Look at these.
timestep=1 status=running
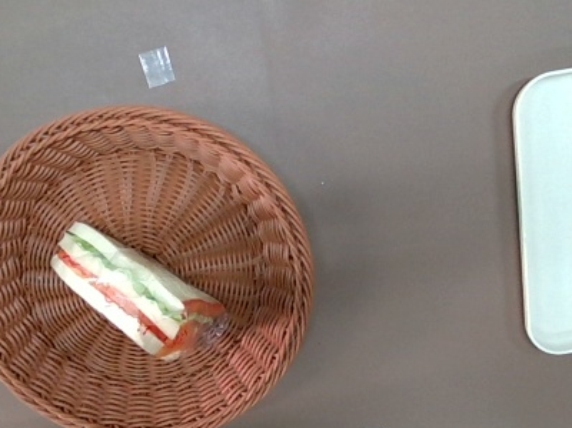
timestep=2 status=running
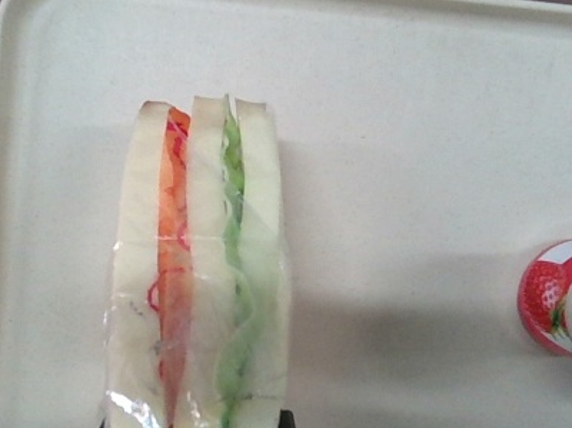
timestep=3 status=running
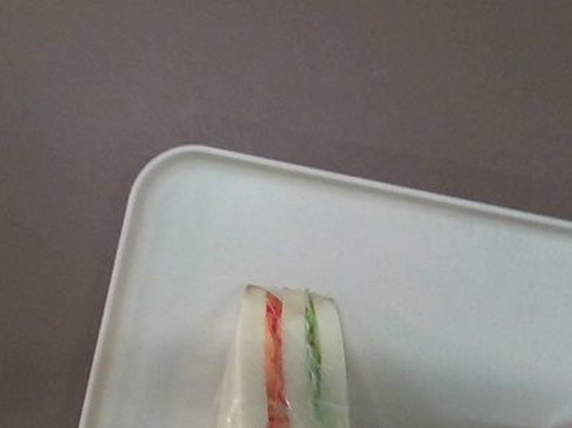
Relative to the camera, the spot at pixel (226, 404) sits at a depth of 0.235 m.
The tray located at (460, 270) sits 0.284 m from the camera.
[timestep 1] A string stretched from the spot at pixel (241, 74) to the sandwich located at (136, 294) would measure 0.212 m.
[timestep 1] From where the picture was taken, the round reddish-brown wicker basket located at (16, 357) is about 0.465 m away.
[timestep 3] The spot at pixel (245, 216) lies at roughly 0.285 m from the camera.
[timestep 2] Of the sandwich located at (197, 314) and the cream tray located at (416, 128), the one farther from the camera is the cream tray.
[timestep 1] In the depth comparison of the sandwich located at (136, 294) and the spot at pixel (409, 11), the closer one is the sandwich located at (136, 294).
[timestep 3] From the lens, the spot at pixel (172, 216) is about 0.285 m away.
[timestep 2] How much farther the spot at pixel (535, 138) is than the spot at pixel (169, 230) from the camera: 0.095 m.
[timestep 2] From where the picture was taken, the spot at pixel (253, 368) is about 0.138 m away.
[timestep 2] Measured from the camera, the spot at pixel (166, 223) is 0.149 m away.
